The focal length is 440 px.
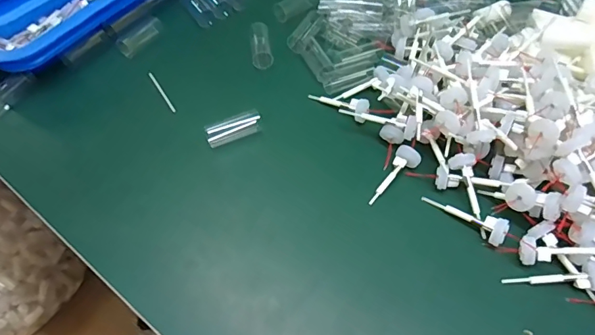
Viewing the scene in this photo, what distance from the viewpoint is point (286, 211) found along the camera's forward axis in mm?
365

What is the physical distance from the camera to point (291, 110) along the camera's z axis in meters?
0.42

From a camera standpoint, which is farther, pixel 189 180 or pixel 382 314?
pixel 189 180

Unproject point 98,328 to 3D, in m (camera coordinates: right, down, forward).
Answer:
(-0.469, 0.381, 1.031)

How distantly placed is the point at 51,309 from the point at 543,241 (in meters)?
1.02

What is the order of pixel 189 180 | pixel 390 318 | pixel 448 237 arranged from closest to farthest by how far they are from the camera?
pixel 390 318 < pixel 448 237 < pixel 189 180

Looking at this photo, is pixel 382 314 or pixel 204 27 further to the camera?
pixel 204 27

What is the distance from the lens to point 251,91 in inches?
17.23

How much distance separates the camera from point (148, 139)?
399 millimetres

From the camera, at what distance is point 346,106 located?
1.351ft

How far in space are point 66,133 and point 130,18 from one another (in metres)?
0.16

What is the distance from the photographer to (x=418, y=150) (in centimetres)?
37.6

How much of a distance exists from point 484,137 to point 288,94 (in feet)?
0.60

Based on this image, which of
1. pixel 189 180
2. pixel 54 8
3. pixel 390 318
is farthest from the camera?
pixel 54 8

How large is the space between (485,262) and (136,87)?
347 mm

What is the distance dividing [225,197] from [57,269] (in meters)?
0.79

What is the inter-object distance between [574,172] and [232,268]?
10.06 inches

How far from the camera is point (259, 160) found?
15.42 inches

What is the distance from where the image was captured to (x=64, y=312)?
1.04 meters

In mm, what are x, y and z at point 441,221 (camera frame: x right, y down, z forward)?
(113, 43, 345)

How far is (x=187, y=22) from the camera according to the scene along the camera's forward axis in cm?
49.3

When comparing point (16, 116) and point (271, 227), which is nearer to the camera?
point (271, 227)

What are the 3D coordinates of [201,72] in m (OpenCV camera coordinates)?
(-0.097, -0.095, 0.447)
